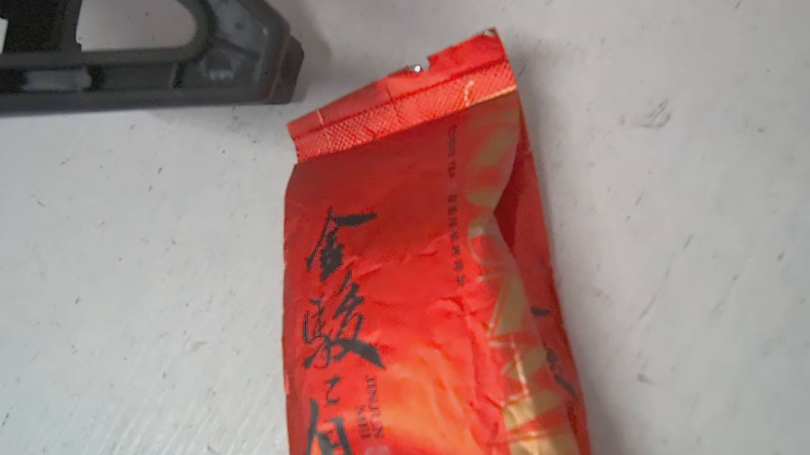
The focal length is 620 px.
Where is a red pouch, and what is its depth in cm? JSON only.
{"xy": [436, 419], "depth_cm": 10.3}
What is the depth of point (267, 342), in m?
0.147
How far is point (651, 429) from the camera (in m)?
0.106
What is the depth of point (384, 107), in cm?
13.1
